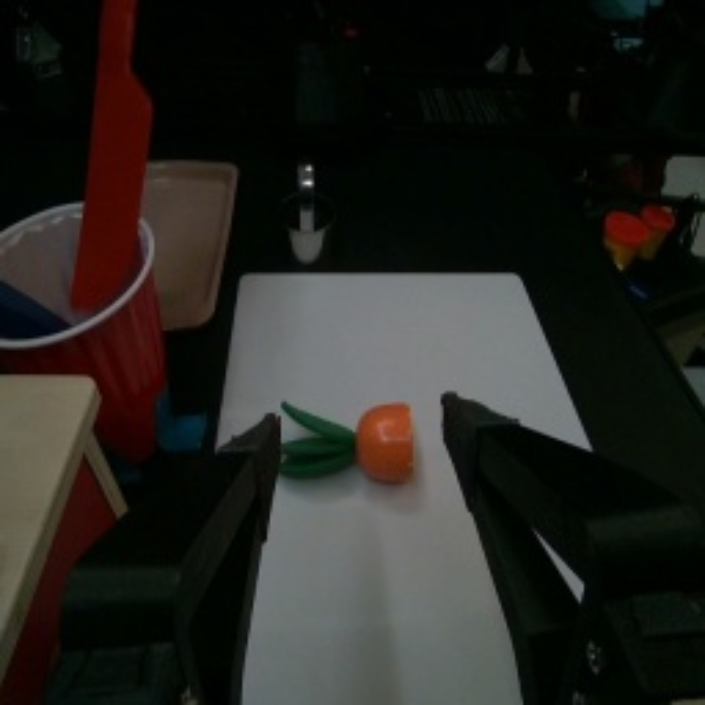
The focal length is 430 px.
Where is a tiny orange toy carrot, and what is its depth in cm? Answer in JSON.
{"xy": [384, 439], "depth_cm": 27.5}
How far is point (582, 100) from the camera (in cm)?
70.5
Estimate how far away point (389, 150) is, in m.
0.57
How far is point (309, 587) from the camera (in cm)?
25.4
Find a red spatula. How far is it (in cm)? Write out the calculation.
Pixel: (106, 257)
Endpoints: (92, 153), (144, 159)
Apparent size = √((144 - 92)² + (159 - 153)²) = 52 px
Actual size ≈ 3.0 cm
Depth = focal length · actual size / apparent size = 430 · 3.0 / 52 = 24.8 cm
